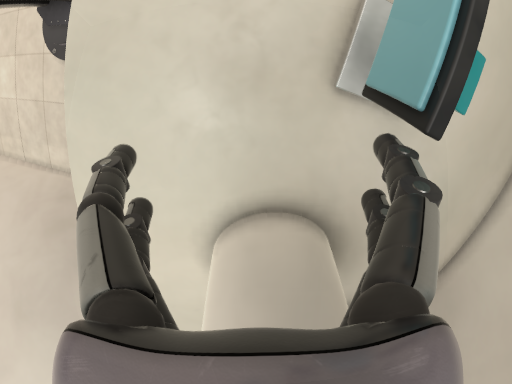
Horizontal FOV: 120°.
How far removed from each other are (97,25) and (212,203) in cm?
27.7

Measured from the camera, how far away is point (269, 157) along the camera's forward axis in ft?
0.968

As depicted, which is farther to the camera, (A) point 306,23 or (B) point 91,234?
(A) point 306,23

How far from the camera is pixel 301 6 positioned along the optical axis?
197 millimetres

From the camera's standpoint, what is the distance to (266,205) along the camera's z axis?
13.20 inches

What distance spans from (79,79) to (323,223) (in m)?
0.393

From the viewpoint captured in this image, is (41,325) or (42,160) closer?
(41,325)

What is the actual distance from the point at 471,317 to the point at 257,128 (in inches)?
22.37

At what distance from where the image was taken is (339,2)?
0.628ft

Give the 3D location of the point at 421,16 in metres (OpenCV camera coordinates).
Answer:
(0.082, -0.087, 0.079)

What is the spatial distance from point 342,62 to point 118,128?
27.5 cm

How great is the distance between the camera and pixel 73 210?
107.7 cm

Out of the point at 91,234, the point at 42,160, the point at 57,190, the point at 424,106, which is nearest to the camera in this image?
the point at 91,234

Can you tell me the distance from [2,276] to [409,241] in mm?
1332

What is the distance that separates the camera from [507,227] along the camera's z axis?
0.982ft

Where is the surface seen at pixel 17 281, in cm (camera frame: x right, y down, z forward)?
(-102.2, 38.3, 64.0)

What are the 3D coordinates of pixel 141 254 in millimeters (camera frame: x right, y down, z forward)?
(-55, 30, 105)

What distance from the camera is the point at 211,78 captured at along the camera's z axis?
0.241 metres

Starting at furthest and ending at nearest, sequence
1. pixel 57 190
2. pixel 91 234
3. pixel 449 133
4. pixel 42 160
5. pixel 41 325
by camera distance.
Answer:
pixel 42 160
pixel 57 190
pixel 41 325
pixel 449 133
pixel 91 234

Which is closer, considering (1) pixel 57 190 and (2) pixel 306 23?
(2) pixel 306 23

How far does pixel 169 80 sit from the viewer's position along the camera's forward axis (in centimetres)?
23.9

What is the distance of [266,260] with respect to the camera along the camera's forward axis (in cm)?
26.4
